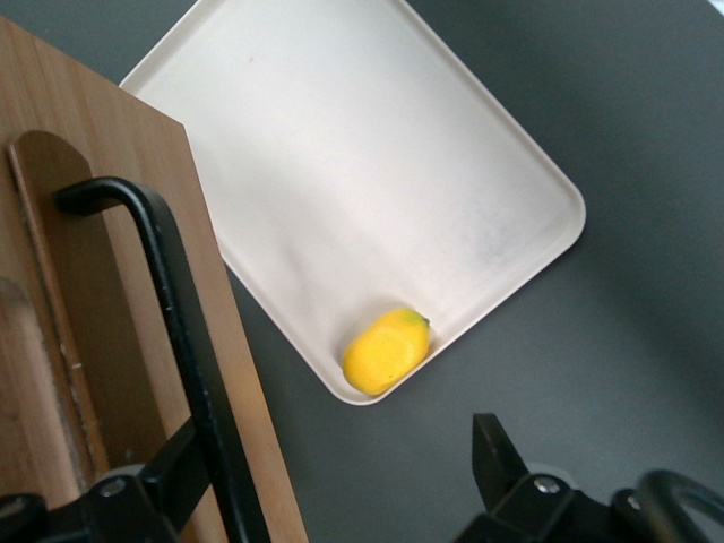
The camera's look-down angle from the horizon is 79°.
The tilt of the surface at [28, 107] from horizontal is 87°.
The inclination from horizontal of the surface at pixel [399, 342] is 10°.
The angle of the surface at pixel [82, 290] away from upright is 5°.
